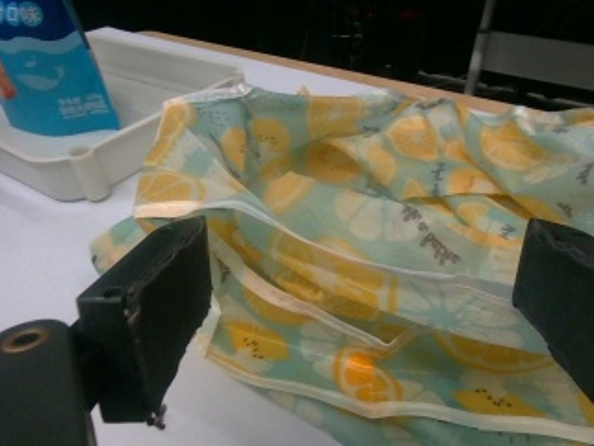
- lens-to-point at (374, 136) distance: 28.4 cm
- the point at (143, 149) depth estimate: 31.7 cm
- distance from camera to the point at (455, 367): 15.9 cm
- estimated depth of the point at (518, 391): 15.3 cm
- the point at (240, 158) compared to the point at (515, 173), nearer: the point at (240, 158)
- distance from camera to the point at (245, 354): 17.0 cm
